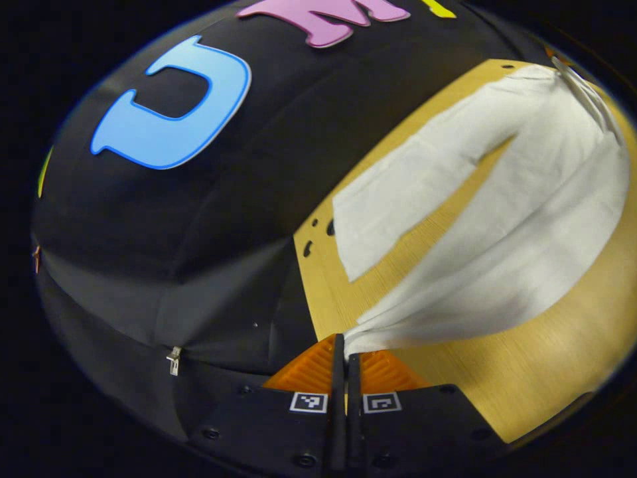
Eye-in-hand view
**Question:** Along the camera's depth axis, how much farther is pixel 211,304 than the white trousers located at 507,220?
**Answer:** approx. 34.4 cm

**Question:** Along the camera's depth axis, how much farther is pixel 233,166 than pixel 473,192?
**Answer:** approx. 14.9 cm

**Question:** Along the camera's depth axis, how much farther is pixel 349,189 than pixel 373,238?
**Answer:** approx. 14.2 cm

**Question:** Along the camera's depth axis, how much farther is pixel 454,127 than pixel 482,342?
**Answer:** approx. 16.3 cm

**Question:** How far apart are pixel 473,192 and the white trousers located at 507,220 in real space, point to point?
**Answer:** approx. 7.5 cm

